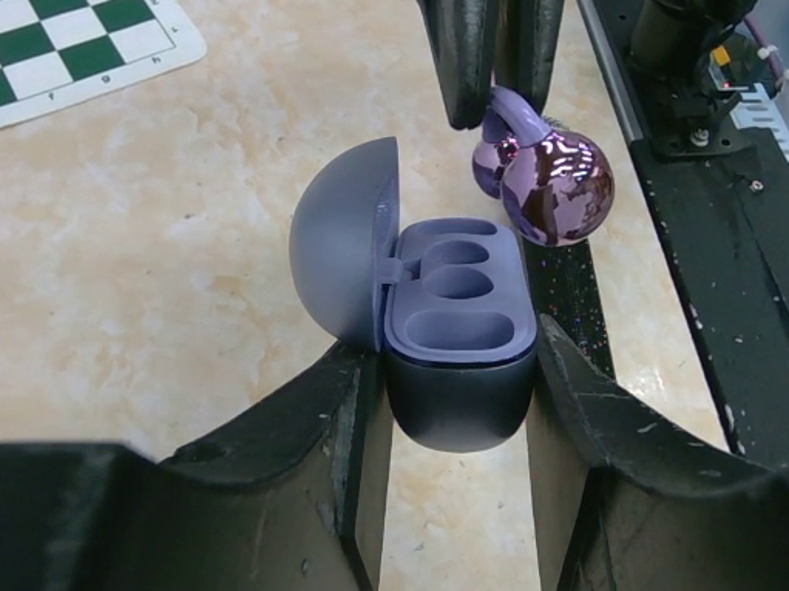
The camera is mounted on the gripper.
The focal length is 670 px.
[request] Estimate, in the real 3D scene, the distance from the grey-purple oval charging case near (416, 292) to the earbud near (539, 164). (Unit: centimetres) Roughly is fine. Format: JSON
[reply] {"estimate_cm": 4}
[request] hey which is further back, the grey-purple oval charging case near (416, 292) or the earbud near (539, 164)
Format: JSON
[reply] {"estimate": "grey-purple oval charging case"}
